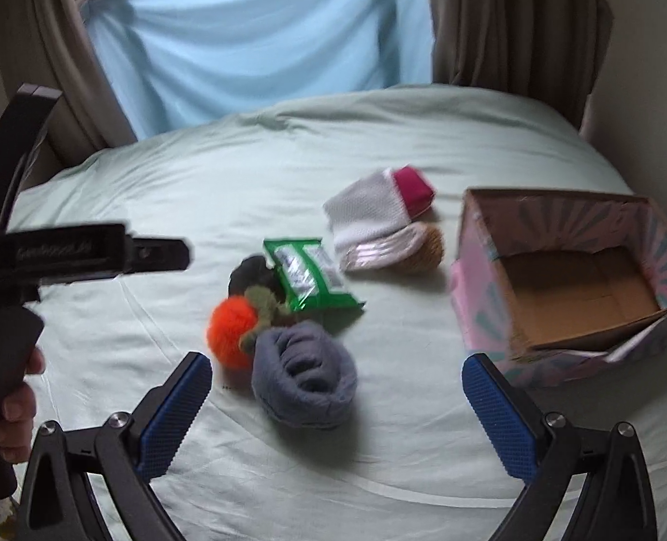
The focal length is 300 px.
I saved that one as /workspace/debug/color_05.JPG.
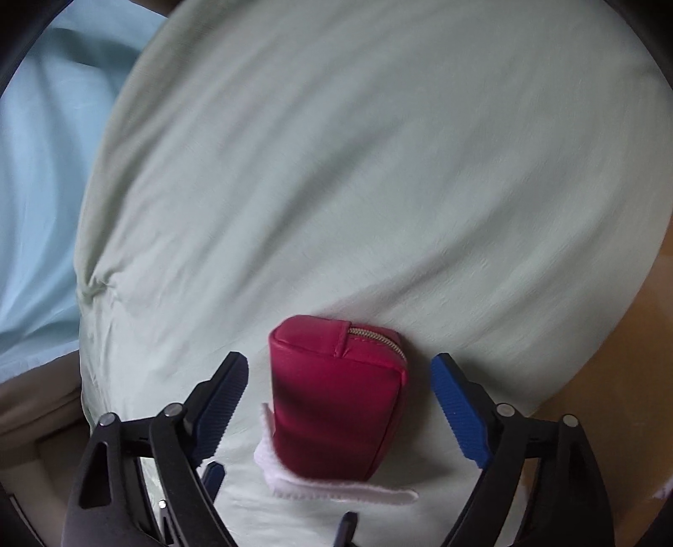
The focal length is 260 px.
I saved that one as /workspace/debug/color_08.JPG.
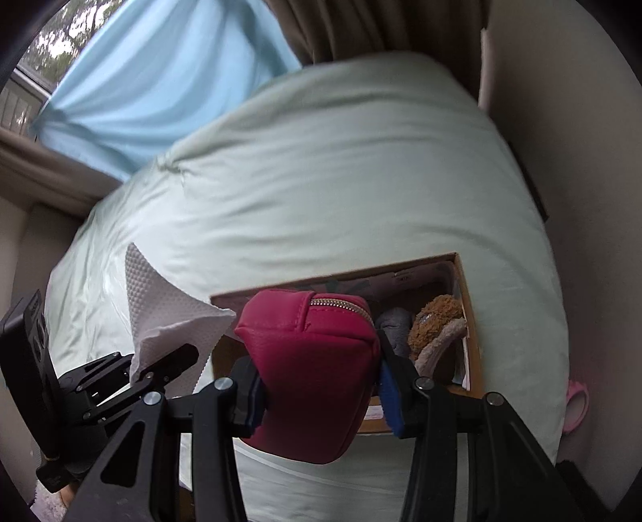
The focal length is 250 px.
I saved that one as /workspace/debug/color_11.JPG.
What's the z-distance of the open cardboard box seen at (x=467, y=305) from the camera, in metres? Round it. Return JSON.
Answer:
{"result_m": 0.19}
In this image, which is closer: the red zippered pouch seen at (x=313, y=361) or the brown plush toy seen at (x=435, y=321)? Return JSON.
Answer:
{"result": "red zippered pouch"}
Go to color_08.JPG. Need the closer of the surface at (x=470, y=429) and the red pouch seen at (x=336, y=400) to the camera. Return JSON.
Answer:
{"result": "surface at (x=470, y=429)"}
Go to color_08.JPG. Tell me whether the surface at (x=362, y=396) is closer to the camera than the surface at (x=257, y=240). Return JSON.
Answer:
{"result": true}
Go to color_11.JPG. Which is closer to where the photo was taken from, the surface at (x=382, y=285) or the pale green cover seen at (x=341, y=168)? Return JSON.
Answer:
{"result": "surface at (x=382, y=285)"}
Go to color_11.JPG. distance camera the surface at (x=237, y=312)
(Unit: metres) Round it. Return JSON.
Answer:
{"result_m": 0.32}
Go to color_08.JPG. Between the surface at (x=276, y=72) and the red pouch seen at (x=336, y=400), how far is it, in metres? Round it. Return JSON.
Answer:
{"result_m": 0.20}
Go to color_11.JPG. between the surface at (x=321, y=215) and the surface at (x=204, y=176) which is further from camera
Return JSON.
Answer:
{"result": "surface at (x=204, y=176)"}
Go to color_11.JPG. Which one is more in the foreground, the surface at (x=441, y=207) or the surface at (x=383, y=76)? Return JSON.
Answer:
{"result": "surface at (x=441, y=207)"}
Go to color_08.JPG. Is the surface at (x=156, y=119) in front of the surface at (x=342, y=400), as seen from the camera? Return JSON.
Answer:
{"result": false}
